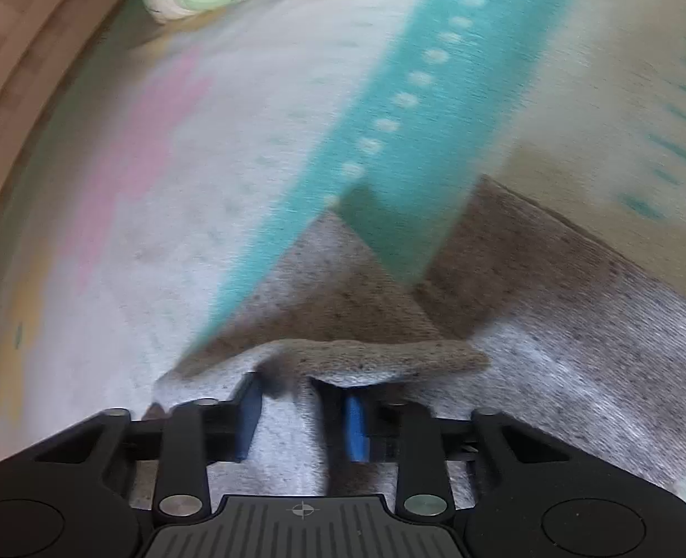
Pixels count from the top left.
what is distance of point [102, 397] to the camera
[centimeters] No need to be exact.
Roughly 28 cm from the viewpoint.
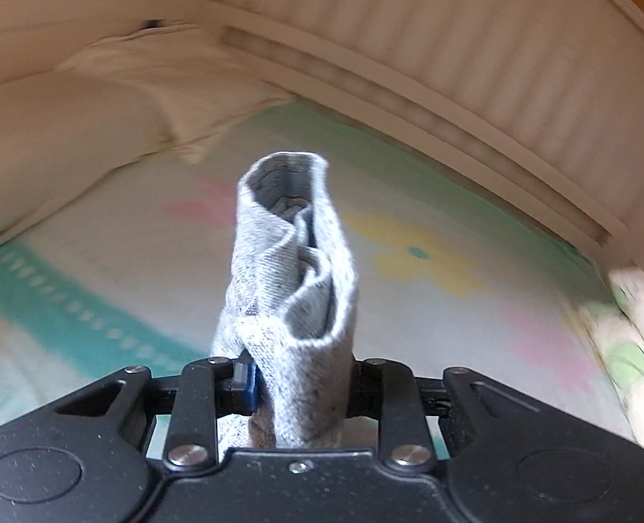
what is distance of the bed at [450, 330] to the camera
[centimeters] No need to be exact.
Roughly 58 cm from the viewpoint.
